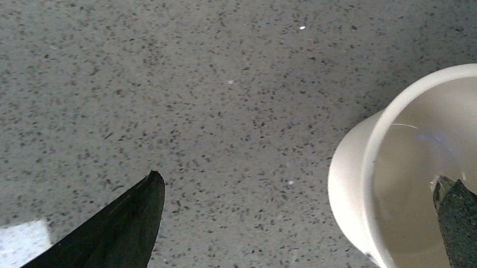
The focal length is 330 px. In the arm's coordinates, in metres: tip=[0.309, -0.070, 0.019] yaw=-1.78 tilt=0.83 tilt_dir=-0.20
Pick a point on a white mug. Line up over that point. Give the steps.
White mug: pixel (461, 122)
Spot straight below the gripper: (278, 201)
Offset right in the image ≈ 0.091 m
Offset up in the image ≈ 0.039 m
Image right, in the arm's axes = (cos(yaw), sin(yaw)) = (cos(-1.78), sin(-1.78)) = (-0.208, -0.978)
Image up, in the arm's axes = (-sin(yaw), cos(yaw)) = (0.978, -0.208)
Move = offset right × image right + offset up × image up = 0.091 × (-0.208, -0.978) + 0.039 × (0.978, -0.208) = (0.019, -0.097) m
New position = tip + move = (0.309, -0.070) + (0.019, -0.097) = (0.328, -0.167) m
Distance to move = √(0.019² + (-0.097)²) = 0.099 m
Lined up to begin with (within 0.02 m)? 0.099 ≥ 0.02, so no
